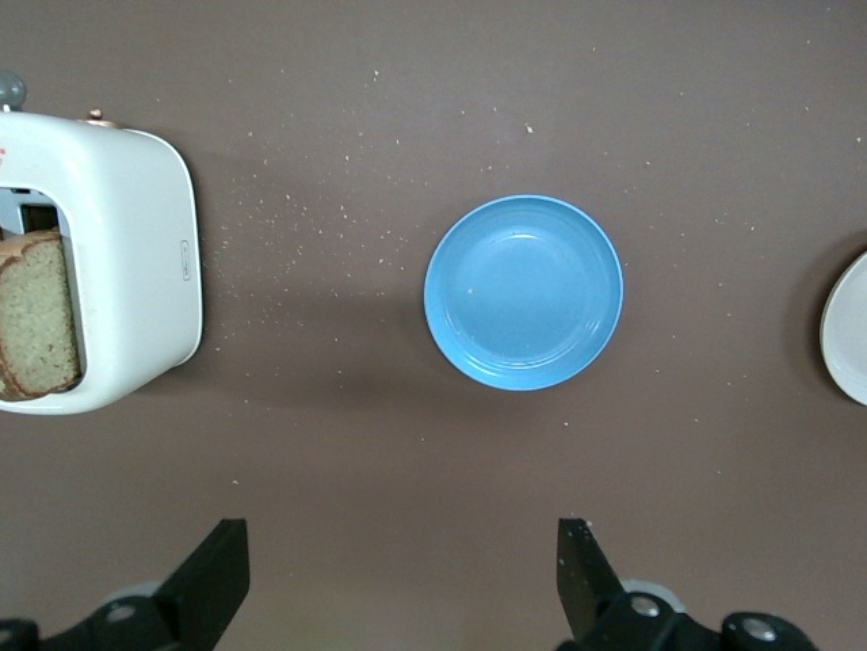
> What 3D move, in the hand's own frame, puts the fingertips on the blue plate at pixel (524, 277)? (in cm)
Right: 9.8 cm / up: 8.4 cm / forward: 37.9 cm
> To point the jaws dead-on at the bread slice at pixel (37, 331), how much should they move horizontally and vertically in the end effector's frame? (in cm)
Left: 26.3 cm / up: 4.5 cm
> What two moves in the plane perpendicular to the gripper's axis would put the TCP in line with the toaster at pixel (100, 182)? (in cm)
Left: 23.1 cm / up: 15.0 cm
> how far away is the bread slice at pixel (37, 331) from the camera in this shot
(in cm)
Around 35.4 cm
